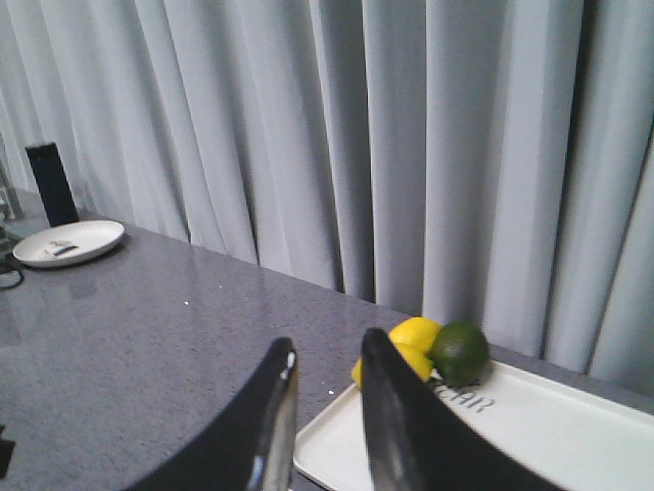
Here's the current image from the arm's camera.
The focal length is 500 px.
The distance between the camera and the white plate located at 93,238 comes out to one hundred twelve centimetres.
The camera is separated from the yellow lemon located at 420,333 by sixty-one centimetres.
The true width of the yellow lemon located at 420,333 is five centimetres.
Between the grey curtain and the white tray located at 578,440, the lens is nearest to the white tray.
